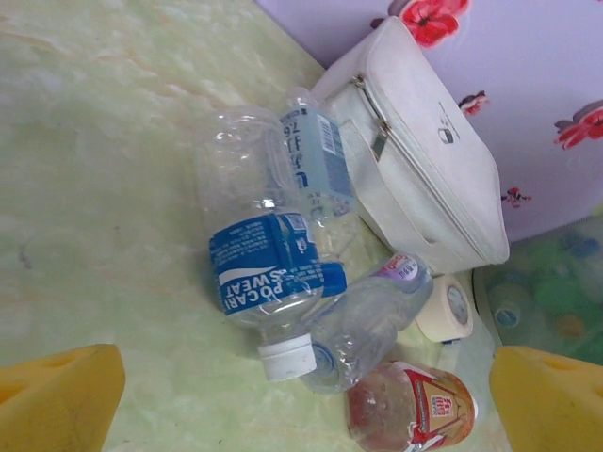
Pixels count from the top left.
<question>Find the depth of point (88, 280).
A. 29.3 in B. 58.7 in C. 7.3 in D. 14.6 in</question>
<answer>C</answer>
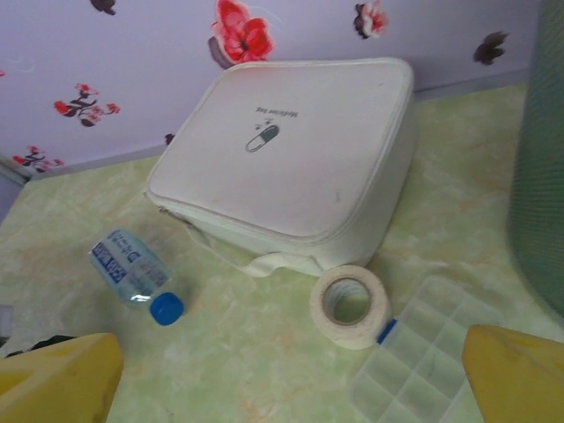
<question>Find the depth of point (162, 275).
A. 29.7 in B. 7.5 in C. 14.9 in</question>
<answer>C</answer>
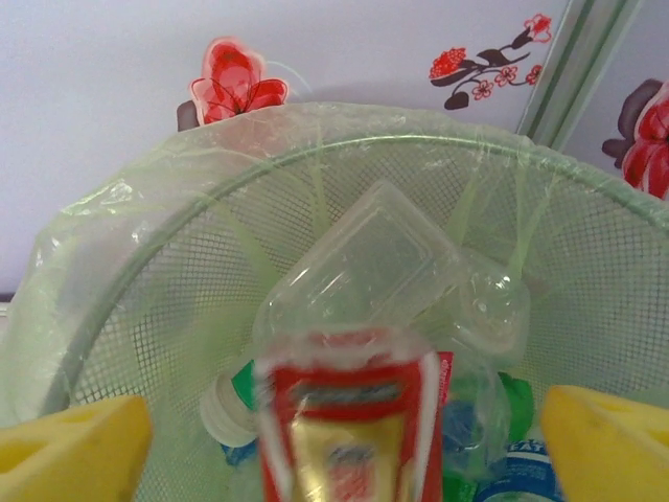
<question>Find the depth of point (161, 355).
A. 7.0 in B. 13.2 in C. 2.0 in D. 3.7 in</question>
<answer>A</answer>
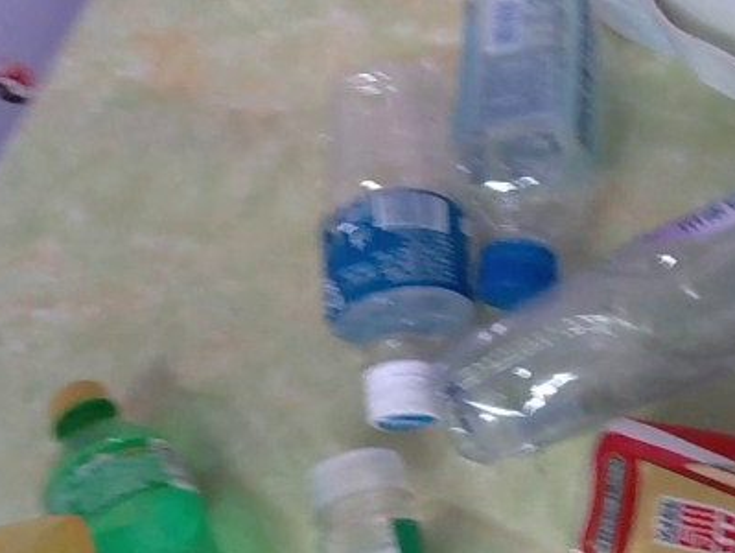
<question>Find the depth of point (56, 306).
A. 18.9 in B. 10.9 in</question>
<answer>A</answer>
